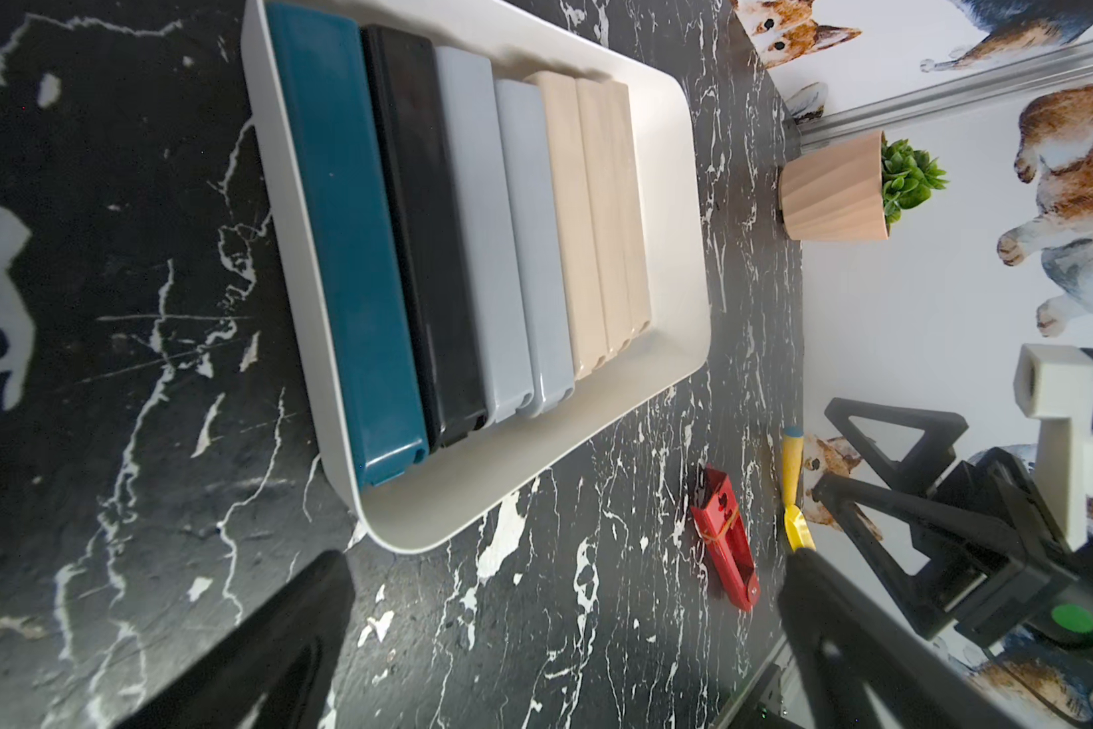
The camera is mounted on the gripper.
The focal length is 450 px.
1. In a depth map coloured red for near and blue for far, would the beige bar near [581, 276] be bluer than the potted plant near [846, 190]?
no
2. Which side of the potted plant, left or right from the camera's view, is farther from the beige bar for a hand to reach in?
right
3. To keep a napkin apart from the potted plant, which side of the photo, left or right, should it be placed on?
left
